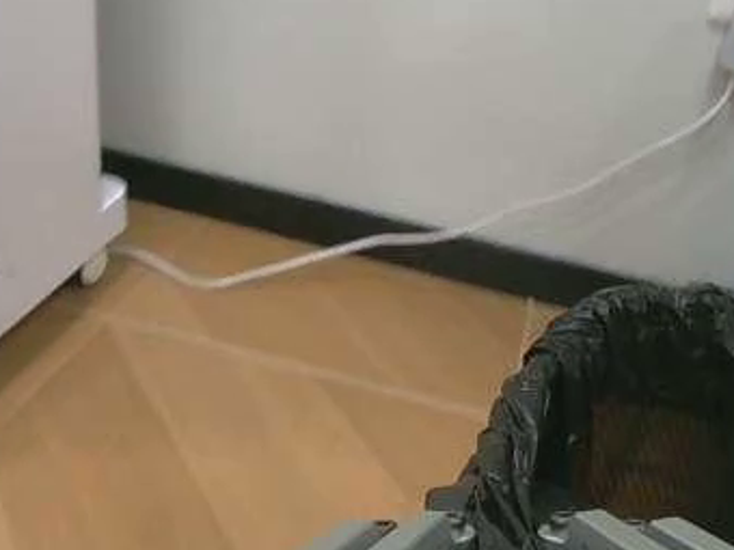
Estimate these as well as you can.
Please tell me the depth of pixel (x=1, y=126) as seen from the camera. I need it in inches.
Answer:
25.6 in
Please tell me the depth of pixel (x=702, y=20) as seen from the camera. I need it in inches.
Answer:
31.5 in
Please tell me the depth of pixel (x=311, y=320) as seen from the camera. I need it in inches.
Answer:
35.2 in
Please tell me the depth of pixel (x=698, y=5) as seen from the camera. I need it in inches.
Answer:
31.3 in
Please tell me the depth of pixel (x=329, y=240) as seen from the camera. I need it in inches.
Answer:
40.0 in
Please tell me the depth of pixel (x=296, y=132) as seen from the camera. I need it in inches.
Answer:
38.4 in
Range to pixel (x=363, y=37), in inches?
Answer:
35.5 in
